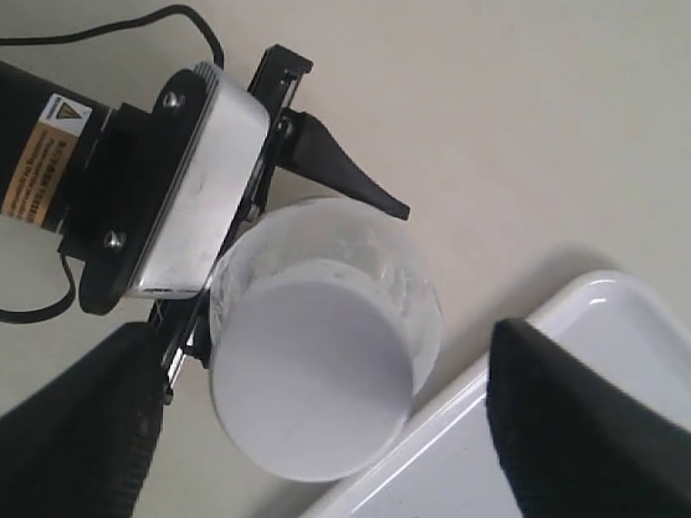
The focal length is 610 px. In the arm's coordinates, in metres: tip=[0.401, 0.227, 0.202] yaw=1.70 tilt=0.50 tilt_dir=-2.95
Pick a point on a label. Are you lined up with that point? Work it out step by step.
Label: pixel (50, 148)
Going straight down, the gripper lands at: (326, 313)
Offset right in the image ≈ -0.107 m
Offset up in the image ≈ 0.066 m
Image right, in the arm's axes = (cos(yaw), sin(yaw)) = (cos(1.70), sin(1.70)) = (-0.129, 0.992)
Image up, in the arm's axes = (-sin(yaw), cos(yaw)) = (-0.992, -0.129)
Move = offset right × image right + offset up × image up = -0.107 × (-0.129, 0.992) + 0.066 × (-0.992, -0.129) = (-0.052, -0.115) m
New position = tip + move = (0.401, 0.227) + (-0.052, -0.115) = (0.349, 0.112) m
Distance to move = √((-0.052)² + (-0.115)²) = 0.126 m
Lined up (within 0.02 m)? 0.126 ≥ 0.02, so no
